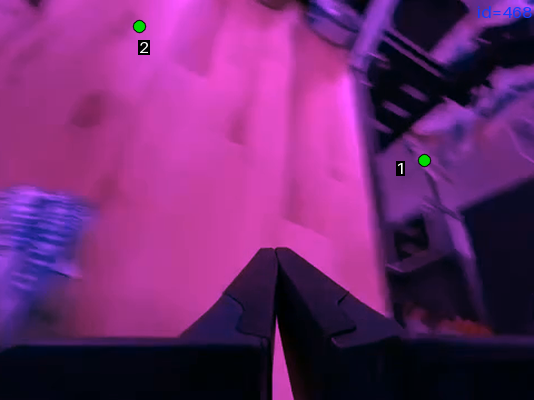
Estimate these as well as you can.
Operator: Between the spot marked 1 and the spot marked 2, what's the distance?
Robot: 2674 mm.
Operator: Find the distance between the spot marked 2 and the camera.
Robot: 317 mm.
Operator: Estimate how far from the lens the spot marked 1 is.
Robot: 2677 mm.
